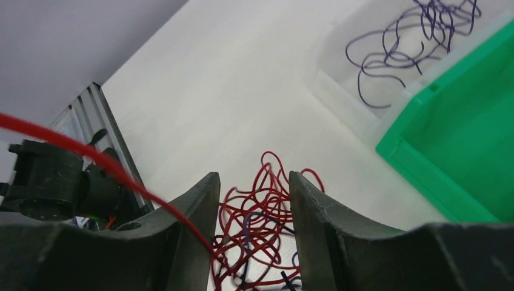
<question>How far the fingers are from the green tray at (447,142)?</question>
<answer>about 22.3 centimetres</answer>
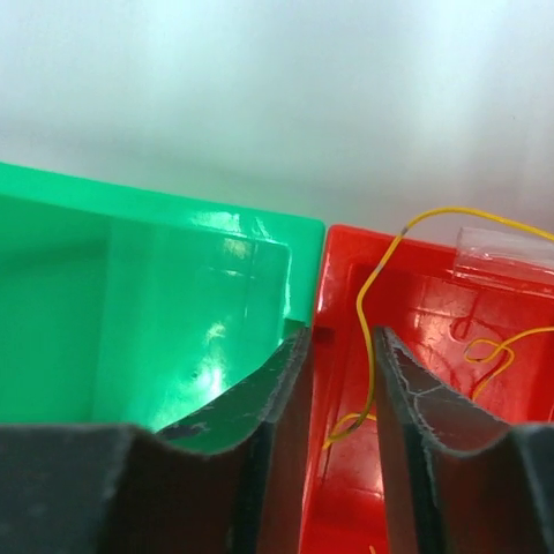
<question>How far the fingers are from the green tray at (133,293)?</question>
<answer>about 13.3 centimetres</answer>
